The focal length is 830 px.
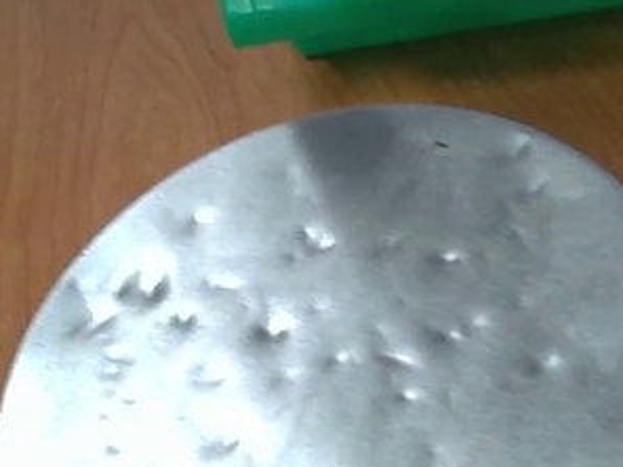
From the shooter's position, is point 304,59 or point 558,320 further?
point 304,59

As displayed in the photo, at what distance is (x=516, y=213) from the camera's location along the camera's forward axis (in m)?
0.104

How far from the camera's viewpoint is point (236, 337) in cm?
10.2

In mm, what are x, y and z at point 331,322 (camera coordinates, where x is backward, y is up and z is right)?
(-100, -11, 2)

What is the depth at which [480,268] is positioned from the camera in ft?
0.328

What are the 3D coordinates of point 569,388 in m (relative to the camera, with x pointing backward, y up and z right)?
(-0.086, -0.017, 0.028)

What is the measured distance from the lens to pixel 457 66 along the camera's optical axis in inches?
9.29

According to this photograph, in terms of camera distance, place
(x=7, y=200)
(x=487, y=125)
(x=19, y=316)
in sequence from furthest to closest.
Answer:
(x=7, y=200), (x=19, y=316), (x=487, y=125)

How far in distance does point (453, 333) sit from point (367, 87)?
0.154 metres

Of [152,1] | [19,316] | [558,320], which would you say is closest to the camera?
[558,320]

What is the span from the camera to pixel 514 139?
11.2 centimetres

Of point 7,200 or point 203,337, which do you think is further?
point 7,200

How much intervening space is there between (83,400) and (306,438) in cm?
2.9

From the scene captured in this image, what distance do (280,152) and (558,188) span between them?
0.040 meters

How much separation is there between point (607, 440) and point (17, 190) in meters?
0.207

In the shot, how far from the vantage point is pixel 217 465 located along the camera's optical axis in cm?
9.0

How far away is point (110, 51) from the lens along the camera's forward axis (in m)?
0.288

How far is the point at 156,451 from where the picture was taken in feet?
0.306

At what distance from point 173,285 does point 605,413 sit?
57mm

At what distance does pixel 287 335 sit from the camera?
100 millimetres

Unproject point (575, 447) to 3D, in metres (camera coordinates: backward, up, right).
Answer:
(-0.081, -0.022, 0.027)

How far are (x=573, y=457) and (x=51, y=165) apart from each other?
0.205m

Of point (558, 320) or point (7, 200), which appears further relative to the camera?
point (7, 200)
